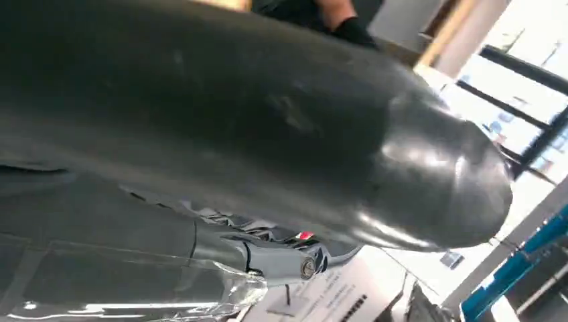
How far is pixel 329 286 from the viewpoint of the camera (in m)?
4.964

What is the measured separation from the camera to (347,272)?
16.162ft

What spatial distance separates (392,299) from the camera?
4.604 m

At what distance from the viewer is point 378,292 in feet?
15.397
